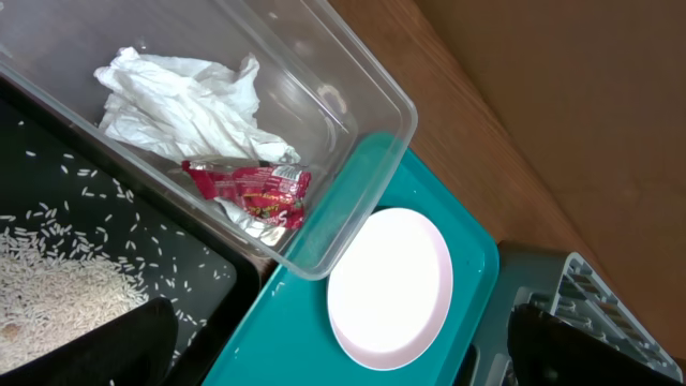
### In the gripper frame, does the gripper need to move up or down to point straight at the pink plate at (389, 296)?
down

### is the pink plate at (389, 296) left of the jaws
no

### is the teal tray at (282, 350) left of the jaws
yes

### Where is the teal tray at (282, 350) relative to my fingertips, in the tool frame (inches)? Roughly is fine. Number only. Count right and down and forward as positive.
(-2, 9, 7)

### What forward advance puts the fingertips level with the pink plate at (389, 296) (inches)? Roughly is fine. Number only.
10

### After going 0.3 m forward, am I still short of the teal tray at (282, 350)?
no

